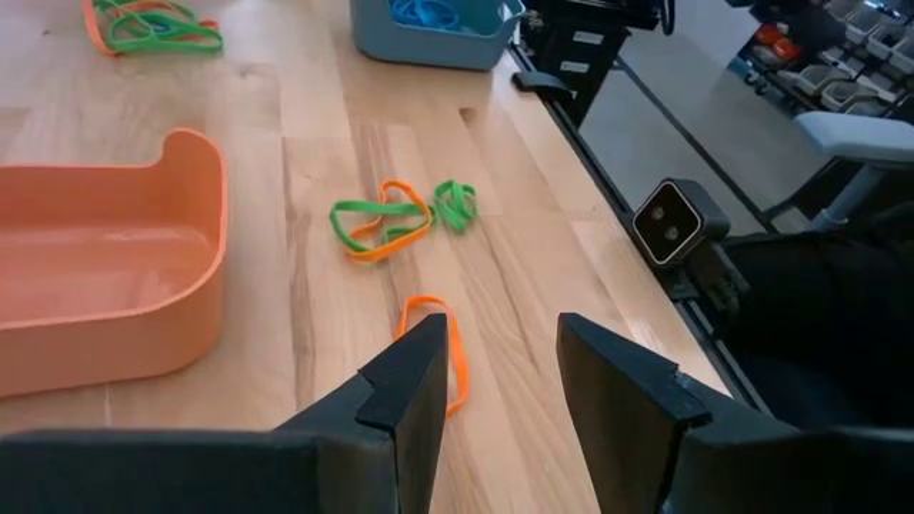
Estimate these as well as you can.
In which lateral direction, left or right, does the orange basket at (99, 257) sit relative to the gripper? Answer: left
How far is the orange basket beyond where the jaws currently end, along the gripper axis (cm)? Answer: 10.7cm
